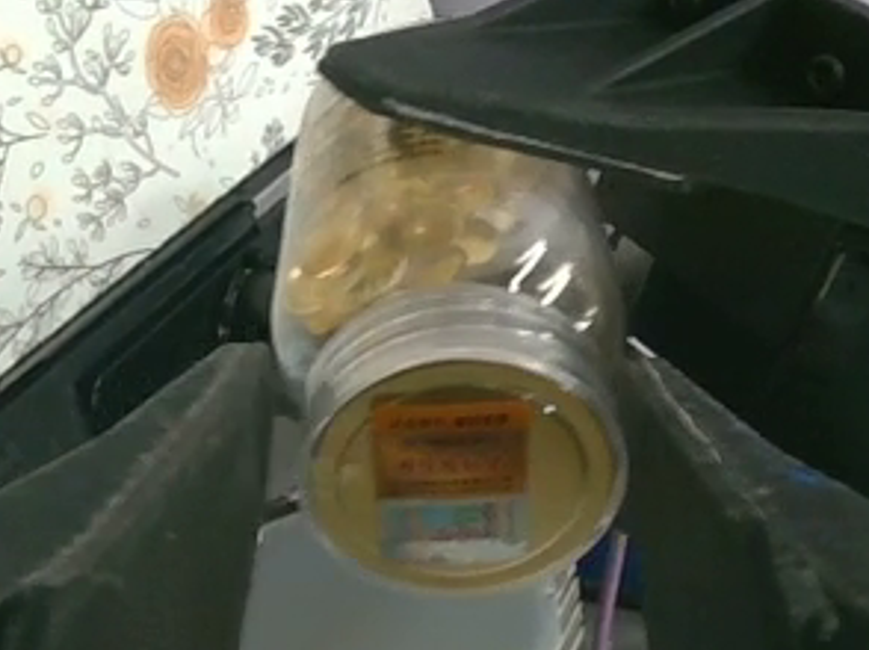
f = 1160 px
The pill bottle seen at (447, 293) measures 4.5 cm across.
